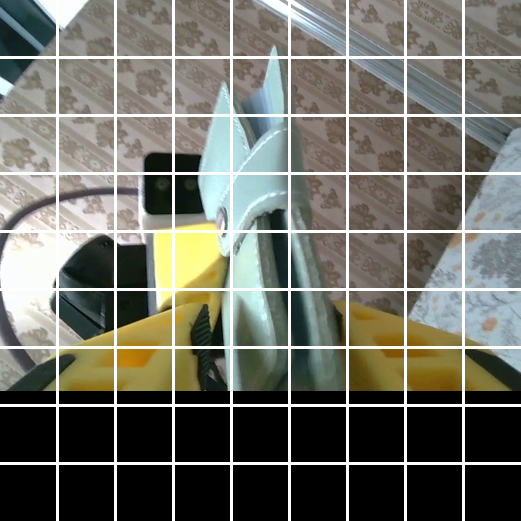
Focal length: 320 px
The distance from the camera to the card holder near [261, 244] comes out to 84 millimeters.
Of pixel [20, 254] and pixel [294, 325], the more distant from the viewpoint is pixel [20, 254].
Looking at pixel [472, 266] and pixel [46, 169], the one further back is pixel [46, 169].
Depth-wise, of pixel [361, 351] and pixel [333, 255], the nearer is pixel [361, 351].
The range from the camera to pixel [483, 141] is 694 millimeters.
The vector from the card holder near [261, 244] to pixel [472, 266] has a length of 546 millimeters.
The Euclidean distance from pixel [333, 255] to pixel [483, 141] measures 420 millimeters.
